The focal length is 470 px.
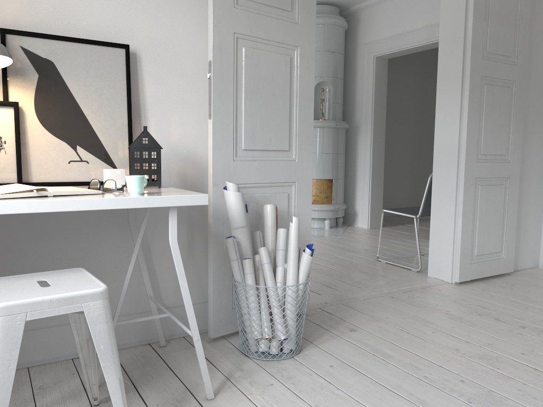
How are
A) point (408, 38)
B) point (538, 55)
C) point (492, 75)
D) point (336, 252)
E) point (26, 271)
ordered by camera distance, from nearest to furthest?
point (26, 271)
point (492, 75)
point (538, 55)
point (336, 252)
point (408, 38)

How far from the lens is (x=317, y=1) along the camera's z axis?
5753 millimetres

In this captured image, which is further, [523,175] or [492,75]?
[523,175]

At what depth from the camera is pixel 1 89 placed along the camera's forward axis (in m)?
1.88

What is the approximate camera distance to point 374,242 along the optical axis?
16.4ft

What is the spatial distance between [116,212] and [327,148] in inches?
155

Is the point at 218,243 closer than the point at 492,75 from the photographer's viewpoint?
Yes

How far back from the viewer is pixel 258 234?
2.32 metres

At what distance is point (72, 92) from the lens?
1956 mm

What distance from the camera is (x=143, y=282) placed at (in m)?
2.25

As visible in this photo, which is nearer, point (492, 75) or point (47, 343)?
point (47, 343)

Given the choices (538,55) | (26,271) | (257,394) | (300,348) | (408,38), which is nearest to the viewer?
(257,394)

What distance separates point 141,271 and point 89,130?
0.66 meters

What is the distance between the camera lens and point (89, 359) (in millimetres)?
1674

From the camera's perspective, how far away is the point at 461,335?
2.44 metres

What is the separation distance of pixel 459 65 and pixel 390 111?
381cm

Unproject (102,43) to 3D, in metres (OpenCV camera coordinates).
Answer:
(-0.72, -0.68, 2.00)

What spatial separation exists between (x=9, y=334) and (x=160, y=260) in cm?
108

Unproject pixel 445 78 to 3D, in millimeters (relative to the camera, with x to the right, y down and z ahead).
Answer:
(1261, -899, 3415)

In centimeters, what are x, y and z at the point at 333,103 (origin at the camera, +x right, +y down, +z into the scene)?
(76, -122, 580)

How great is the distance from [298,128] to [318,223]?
3495 mm

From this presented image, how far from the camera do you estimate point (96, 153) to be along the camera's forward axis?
2.01 metres

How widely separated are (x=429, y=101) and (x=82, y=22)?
6459 millimetres
